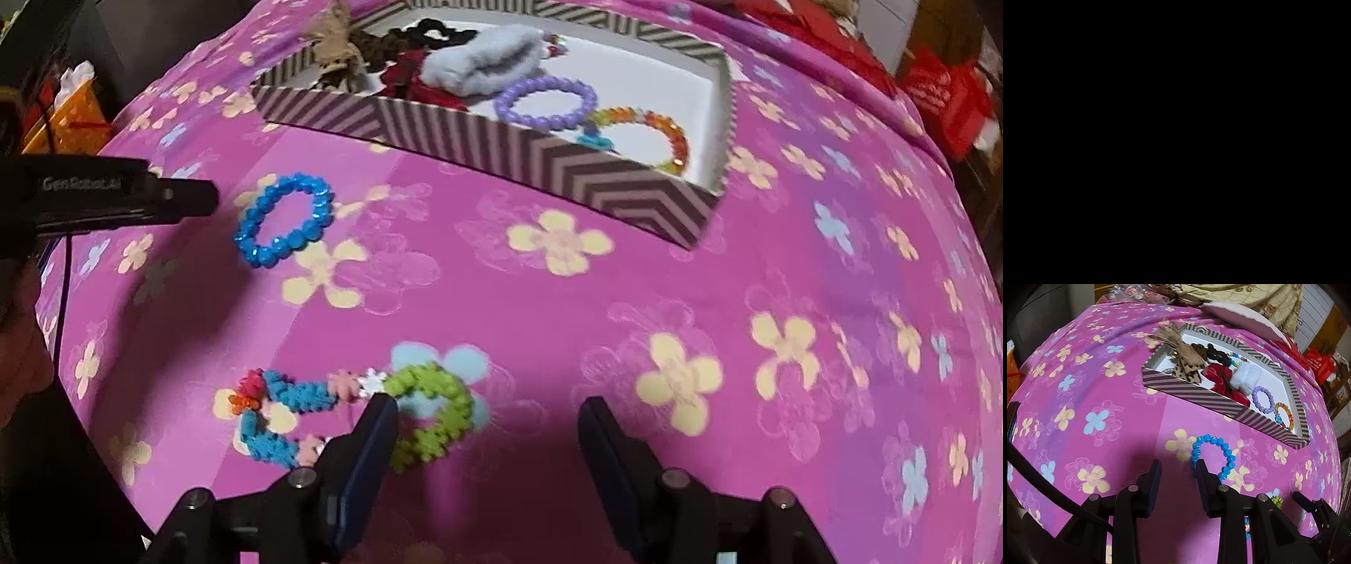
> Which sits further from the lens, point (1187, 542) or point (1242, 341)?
Point (1242, 341).
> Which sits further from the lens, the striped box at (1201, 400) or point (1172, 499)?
The striped box at (1201, 400).
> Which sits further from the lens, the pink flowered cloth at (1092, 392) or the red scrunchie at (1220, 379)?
The red scrunchie.
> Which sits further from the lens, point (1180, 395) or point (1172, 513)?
Point (1180, 395).
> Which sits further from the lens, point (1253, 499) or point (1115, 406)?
Point (1115, 406).
